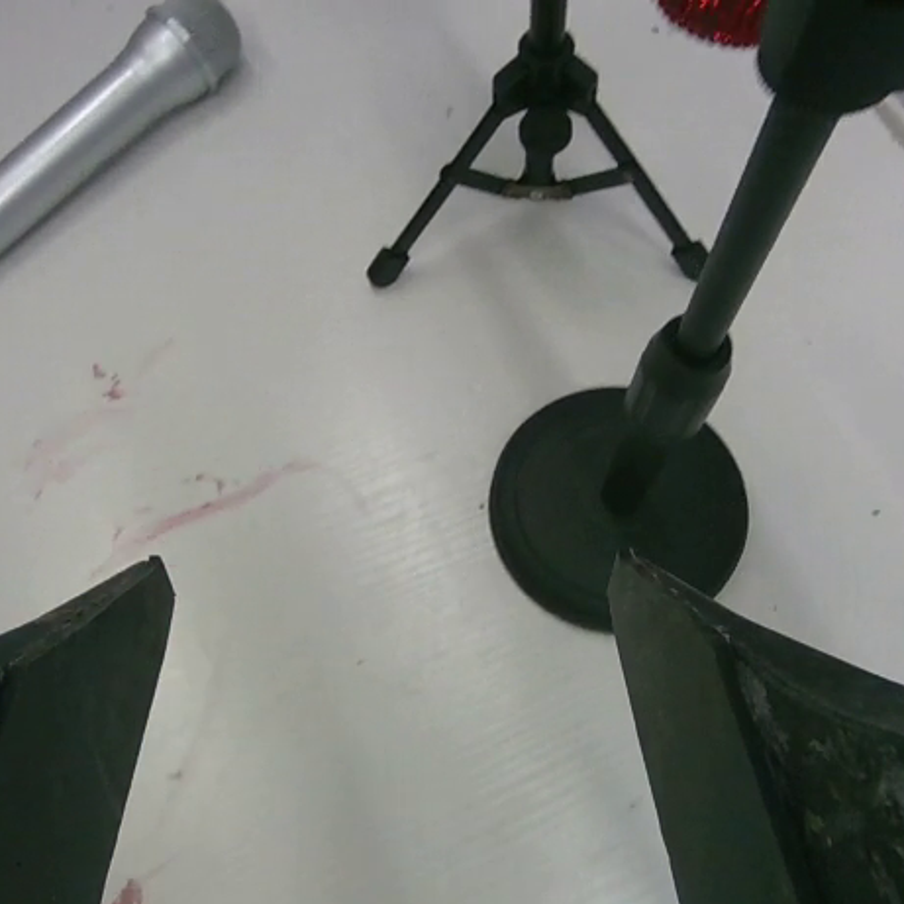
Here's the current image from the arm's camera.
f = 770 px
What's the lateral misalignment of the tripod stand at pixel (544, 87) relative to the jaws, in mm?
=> That's 58 mm right.
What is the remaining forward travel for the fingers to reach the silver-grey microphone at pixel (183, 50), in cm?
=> It's 35.7 cm.
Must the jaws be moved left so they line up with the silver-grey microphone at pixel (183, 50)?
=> yes
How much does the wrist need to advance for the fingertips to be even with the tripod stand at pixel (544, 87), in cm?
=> About 23.7 cm along the axis.
